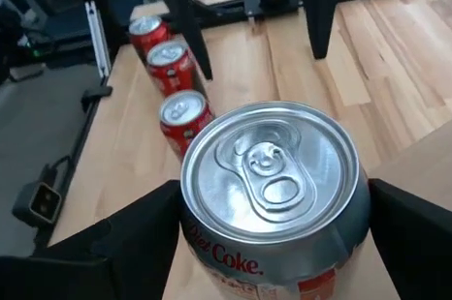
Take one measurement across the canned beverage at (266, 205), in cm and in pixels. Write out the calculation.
Actual size ≈ 5.3 cm
Edge pixels: (185, 205), (369, 205)
Size in the image = 369 − 185 = 184 px
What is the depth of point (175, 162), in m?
0.466
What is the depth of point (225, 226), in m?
0.085
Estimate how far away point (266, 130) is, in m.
0.104
